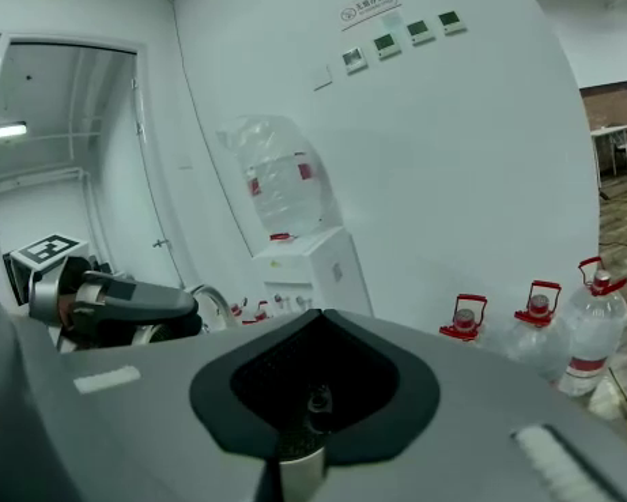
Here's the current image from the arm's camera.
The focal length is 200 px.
The distance between the lens and pixel (x=340, y=246) is 29 in.
The z-distance from the camera to pixel (x=317, y=256) is 25 in.
The depth of pixel (x=310, y=304) is 27 in.
From where the picture was taken, pixel (x=210, y=229) is about 49 in away.
A straight line from pixel (x=340, y=246) to pixel (x=371, y=192) would be 9 in long.
Pixel (x=453, y=285) sits 28 in from the camera.
Looking at pixel (x=371, y=192) and pixel (x=212, y=222), the camera sits closer to pixel (x=371, y=192).
